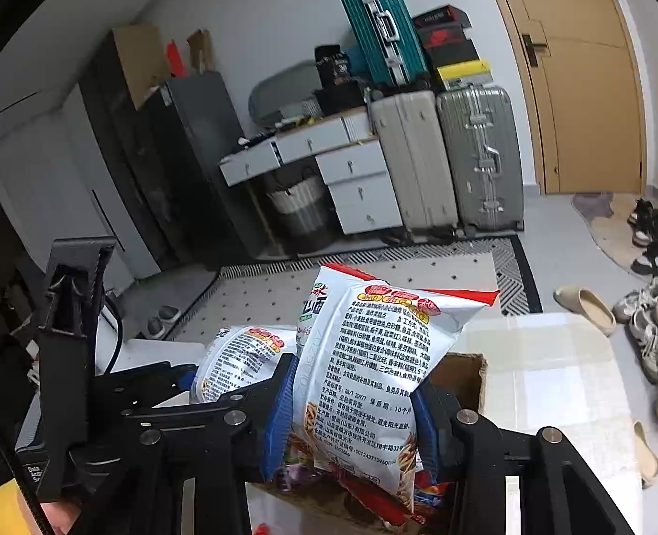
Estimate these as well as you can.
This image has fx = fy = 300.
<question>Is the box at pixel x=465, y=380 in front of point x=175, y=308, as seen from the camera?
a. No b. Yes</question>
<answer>b</answer>
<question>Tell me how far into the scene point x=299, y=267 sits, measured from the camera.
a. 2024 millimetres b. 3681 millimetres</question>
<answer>a</answer>
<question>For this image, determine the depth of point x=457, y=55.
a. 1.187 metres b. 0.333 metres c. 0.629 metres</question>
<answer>a</answer>
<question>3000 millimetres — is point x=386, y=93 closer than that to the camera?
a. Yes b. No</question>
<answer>a</answer>
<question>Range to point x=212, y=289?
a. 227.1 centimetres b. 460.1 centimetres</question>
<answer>a</answer>
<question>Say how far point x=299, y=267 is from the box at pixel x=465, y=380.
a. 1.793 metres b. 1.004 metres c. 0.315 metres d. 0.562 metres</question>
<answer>a</answer>
